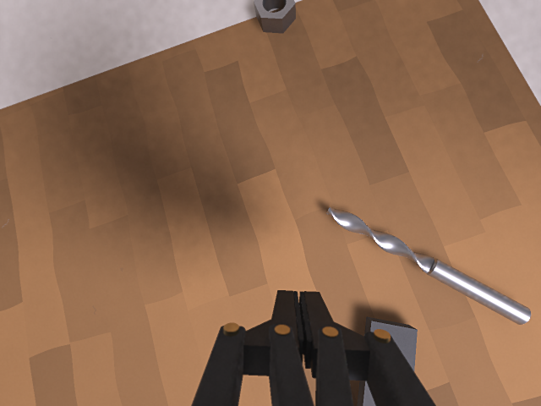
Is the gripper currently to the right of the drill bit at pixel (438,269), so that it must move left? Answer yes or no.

no

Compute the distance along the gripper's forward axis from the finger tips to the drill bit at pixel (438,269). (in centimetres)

4.8 cm

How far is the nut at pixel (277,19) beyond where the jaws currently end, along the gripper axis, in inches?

4.4 in

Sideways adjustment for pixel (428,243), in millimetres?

82 mm to the right

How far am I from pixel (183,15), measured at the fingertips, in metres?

0.227 m

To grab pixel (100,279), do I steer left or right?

left

